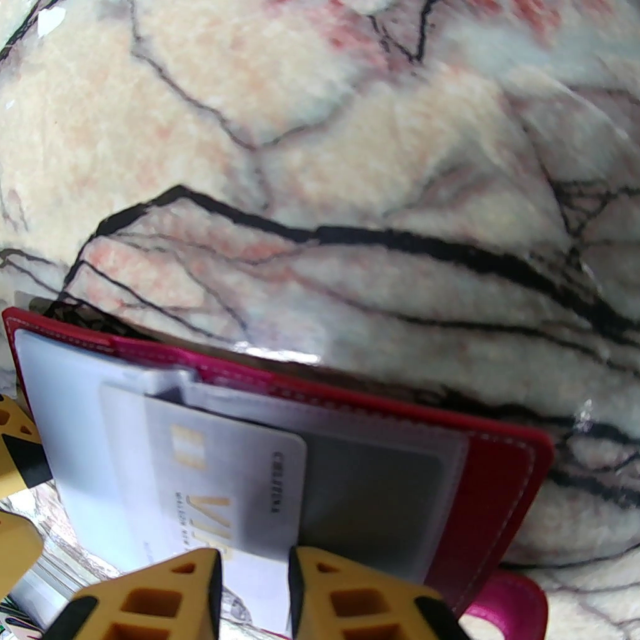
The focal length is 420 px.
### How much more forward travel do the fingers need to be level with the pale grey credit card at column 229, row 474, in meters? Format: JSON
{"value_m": 0.007}

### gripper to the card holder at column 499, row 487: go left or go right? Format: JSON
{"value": "right"}

